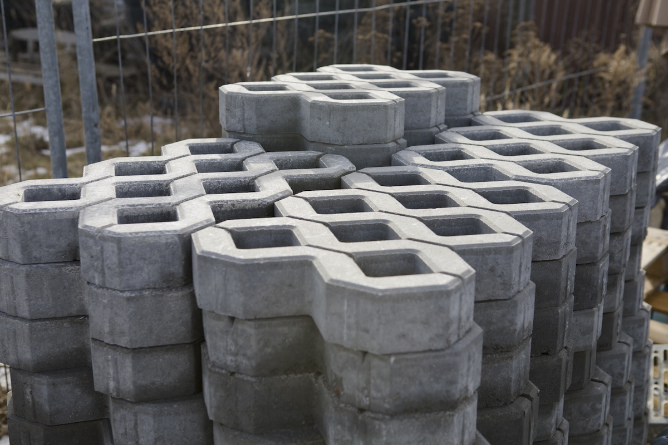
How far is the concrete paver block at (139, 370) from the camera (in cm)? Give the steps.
Opposite edges: (92, 368), (200, 370)
Actual size ≈ 37.4 cm
Apparent size = sqrt((200 - 92)^2 + (370 - 368)^2) = 108 px
Focal length ≈ 760 px
Depth = focal length * actual size / apparent size = 760 * 37.4 / 108 = 263.2 cm
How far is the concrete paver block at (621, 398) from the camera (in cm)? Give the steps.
Opposite edges: (630, 376), (626, 423)
Actual size ≈ 24.6 cm
Apparent size = sqrt((630 - 626)^2 + (423 - 376)^2) = 47 px
Depth = focal length * actual size / apparent size = 760 * 24.6 / 47 = 397.8 cm
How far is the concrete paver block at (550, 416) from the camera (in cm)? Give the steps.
Opposite edges: (562, 396), (535, 441)
Actual size ≈ 21.4 cm
Apparent size = sqrt((562 - 535)^2 + (441 - 396)^2) = 52 px
Depth = focal length * actual size / apparent size = 760 * 21.4 / 52 = 312.8 cm
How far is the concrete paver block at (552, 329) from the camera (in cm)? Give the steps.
Opposite edges: (572, 294), (531, 355)
Actual size ≈ 28.5 cm
Apparent size = sqrt((572 - 531)^2 + (355 - 294)^2) = 73 px
Depth = focal length * actual size / apparent size = 760 * 28.5 / 73 = 296.7 cm
